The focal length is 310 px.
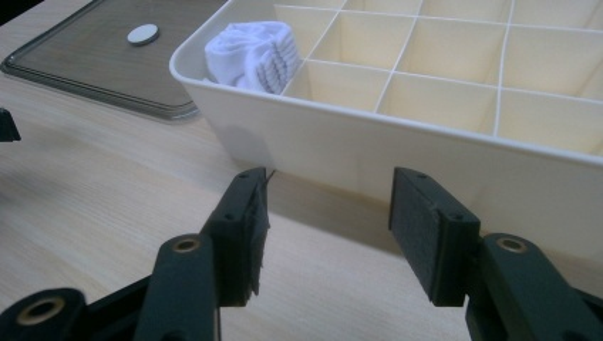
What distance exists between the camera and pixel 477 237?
0.07 meters

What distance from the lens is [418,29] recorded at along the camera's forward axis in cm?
22.1

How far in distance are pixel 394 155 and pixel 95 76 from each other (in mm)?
326

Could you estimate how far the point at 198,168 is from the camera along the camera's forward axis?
22.7cm

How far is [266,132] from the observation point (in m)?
0.18

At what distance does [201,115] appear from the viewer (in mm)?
261

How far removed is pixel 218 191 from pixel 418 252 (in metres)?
0.16

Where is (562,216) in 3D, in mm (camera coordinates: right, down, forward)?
(118, 21, 138)

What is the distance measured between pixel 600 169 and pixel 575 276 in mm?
76

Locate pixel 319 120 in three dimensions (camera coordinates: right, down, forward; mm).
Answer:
(9, -24, 149)

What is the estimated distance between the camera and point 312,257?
17.5 centimetres

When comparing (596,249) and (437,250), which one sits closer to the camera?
(437,250)

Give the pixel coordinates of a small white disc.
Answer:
(142,34)

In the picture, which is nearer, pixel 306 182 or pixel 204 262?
pixel 204 262

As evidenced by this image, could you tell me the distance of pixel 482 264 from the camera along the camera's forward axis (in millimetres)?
66

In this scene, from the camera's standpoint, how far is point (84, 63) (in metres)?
0.34

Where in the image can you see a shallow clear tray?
[84, 50]

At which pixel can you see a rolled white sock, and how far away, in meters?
(253,53), 0.192 meters

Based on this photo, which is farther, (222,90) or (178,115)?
(178,115)

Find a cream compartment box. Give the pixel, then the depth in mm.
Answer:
(425, 142), 131 mm

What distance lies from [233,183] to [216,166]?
0.463 ft
